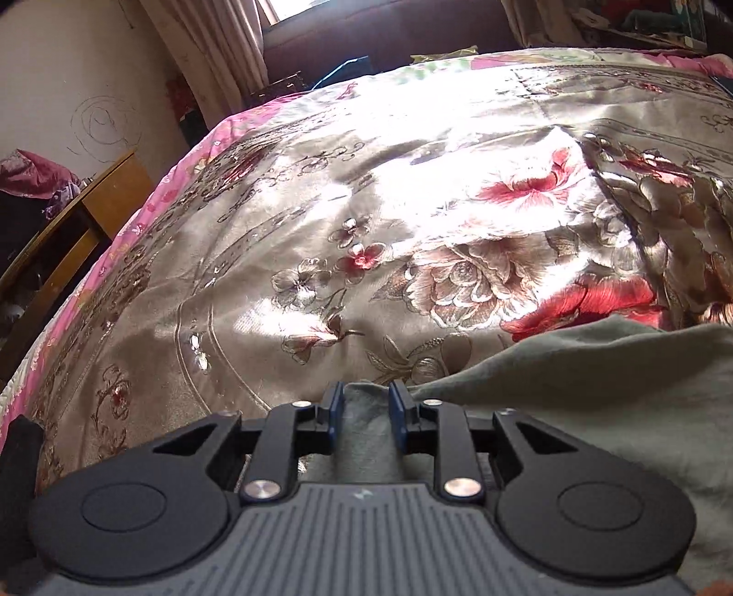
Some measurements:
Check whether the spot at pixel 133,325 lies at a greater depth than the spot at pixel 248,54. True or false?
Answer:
False.
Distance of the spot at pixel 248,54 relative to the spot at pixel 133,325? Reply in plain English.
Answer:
Approximately 196.4 cm.
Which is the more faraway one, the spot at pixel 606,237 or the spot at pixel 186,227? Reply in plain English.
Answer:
The spot at pixel 186,227, I'd say.
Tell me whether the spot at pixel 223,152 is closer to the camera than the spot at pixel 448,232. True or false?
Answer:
False.
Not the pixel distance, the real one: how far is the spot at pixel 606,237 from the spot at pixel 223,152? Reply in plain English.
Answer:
My estimate is 81.5 cm.
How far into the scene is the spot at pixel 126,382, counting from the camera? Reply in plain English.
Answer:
Roughly 24.1 cm from the viewpoint.
